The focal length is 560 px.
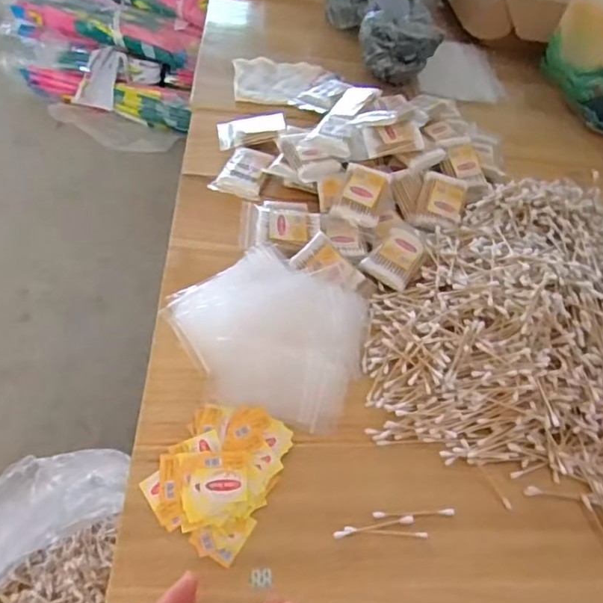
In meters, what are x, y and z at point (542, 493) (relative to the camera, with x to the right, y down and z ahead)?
(0.209, 0.167, 0.480)

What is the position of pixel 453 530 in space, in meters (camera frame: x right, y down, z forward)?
(0.127, 0.191, 0.464)

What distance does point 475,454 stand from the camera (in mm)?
493

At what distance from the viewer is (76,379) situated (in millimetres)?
1048

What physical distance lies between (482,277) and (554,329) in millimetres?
84

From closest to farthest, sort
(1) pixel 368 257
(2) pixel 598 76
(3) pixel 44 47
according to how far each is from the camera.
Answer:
(1) pixel 368 257 → (2) pixel 598 76 → (3) pixel 44 47

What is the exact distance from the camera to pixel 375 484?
0.48 metres

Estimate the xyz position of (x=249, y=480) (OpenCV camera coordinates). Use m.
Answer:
(-0.043, 0.148, 0.464)

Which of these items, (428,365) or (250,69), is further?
(250,69)

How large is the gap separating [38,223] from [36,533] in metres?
0.76

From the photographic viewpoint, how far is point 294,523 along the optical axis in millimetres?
456

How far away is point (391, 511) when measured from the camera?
1.534 ft

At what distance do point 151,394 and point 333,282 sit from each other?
0.692 feet

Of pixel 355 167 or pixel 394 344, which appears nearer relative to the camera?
pixel 394 344

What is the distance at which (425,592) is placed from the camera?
0.44 m

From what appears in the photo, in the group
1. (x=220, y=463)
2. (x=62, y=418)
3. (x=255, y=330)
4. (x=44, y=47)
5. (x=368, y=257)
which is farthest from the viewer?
(x=44, y=47)

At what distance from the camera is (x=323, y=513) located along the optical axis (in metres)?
0.46

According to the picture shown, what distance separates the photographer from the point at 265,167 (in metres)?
0.69

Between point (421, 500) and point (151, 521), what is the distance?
22.3 cm

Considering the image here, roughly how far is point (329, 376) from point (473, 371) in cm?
13.7

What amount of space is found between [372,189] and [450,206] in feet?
0.33

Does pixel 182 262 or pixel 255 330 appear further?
pixel 182 262

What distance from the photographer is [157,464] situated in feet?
1.56
